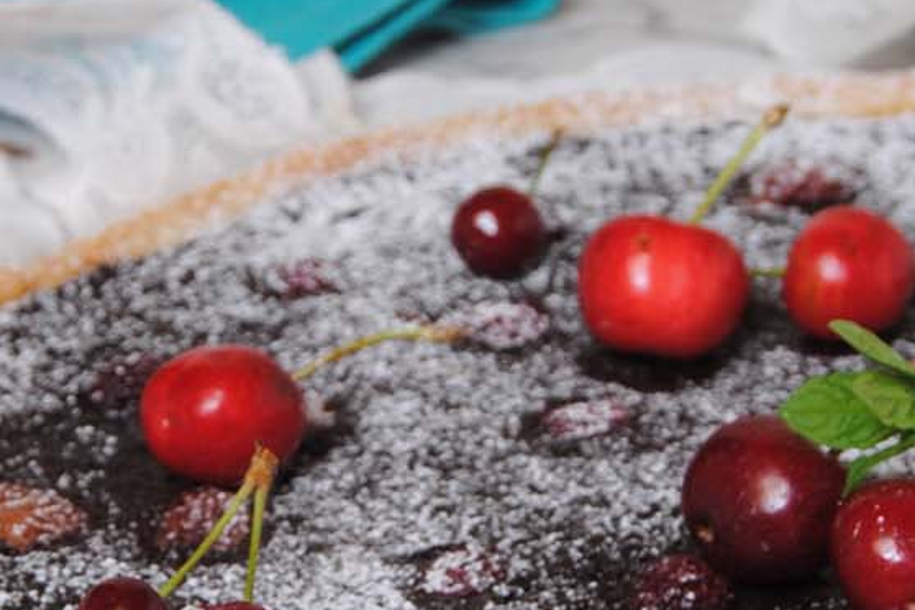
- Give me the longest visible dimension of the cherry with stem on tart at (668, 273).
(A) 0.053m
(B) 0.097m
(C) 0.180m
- (A) 0.053m
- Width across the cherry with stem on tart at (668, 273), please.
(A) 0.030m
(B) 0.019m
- (A) 0.030m
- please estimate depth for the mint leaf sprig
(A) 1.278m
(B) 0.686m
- (B) 0.686m
